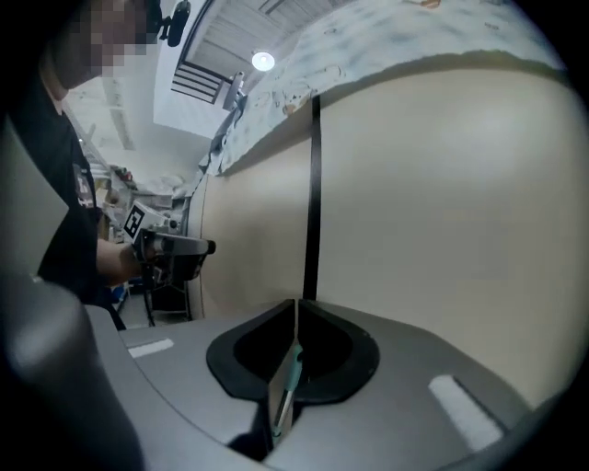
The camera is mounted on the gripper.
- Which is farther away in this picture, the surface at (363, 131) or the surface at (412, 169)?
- The surface at (363, 131).
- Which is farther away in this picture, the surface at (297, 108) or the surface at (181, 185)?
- The surface at (181, 185).
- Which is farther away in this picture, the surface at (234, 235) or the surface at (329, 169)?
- The surface at (234, 235).
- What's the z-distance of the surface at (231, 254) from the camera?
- 38.8 cm.
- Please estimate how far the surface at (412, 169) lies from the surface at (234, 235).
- 40.5 cm.
